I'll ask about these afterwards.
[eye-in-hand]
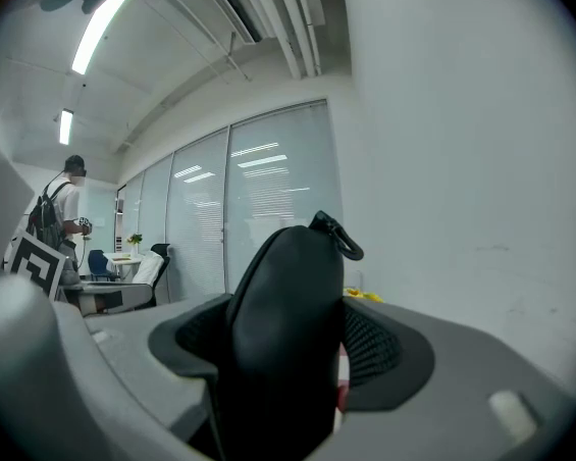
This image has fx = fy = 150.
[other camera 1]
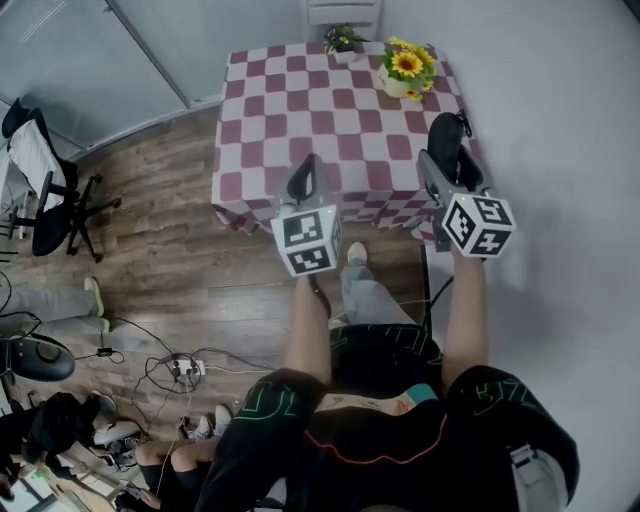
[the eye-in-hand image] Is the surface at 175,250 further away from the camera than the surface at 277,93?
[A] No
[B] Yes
[B] Yes
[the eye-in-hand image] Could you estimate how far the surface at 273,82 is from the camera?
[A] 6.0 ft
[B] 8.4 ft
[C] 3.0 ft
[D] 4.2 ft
[D] 4.2 ft
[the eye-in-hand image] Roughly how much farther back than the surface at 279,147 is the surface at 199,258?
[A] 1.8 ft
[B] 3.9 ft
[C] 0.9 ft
[C] 0.9 ft
